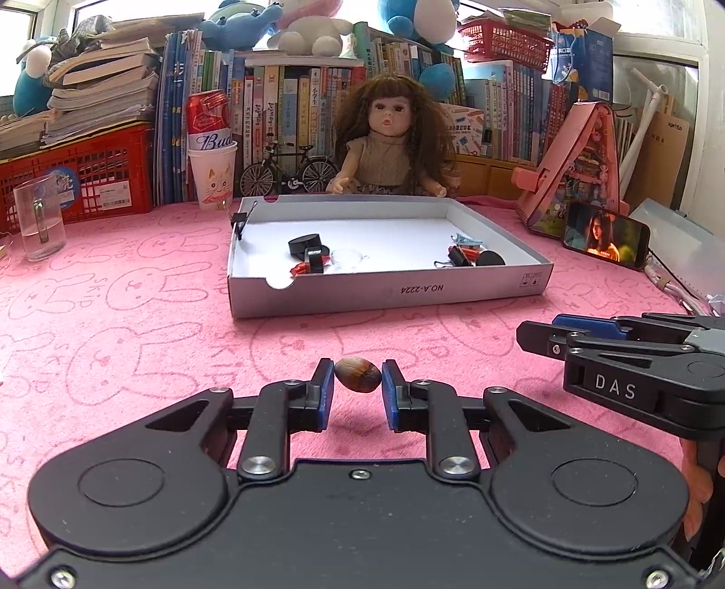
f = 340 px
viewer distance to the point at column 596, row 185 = 45.4 centimeters.
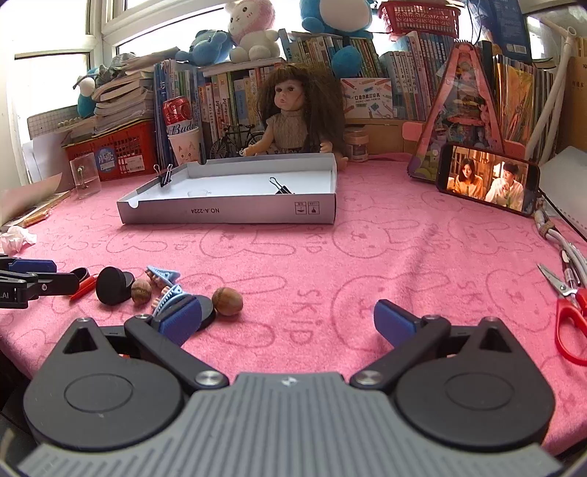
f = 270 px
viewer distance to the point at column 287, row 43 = 55.8 centimeters.
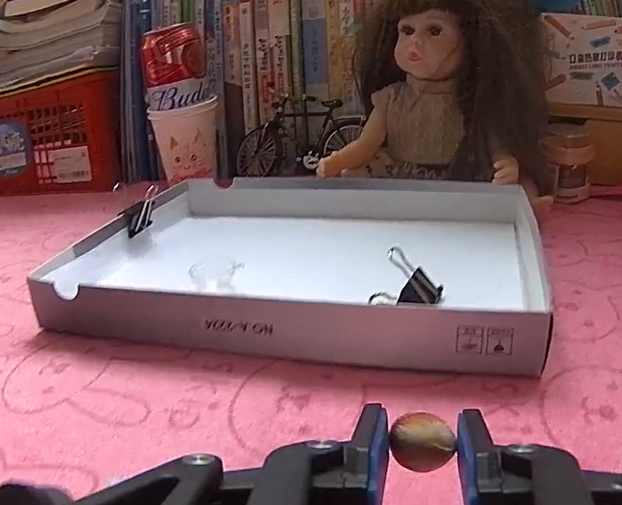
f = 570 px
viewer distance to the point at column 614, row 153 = 52.1 centimeters.
